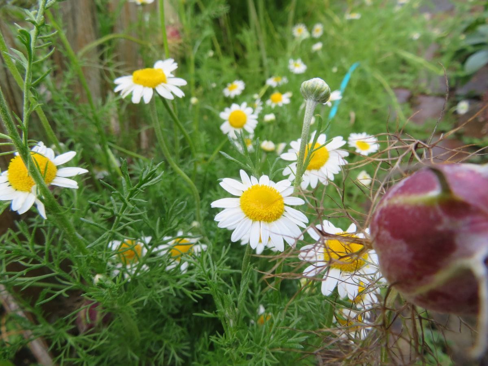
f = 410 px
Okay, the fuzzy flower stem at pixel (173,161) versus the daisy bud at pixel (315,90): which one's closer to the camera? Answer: The daisy bud.
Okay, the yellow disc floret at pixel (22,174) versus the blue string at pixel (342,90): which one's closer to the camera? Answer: The yellow disc floret.
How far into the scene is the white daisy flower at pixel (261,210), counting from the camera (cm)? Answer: 12.2 cm.
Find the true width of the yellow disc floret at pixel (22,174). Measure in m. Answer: 0.015 m.
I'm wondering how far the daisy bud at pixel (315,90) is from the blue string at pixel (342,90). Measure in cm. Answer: 12.7 cm.
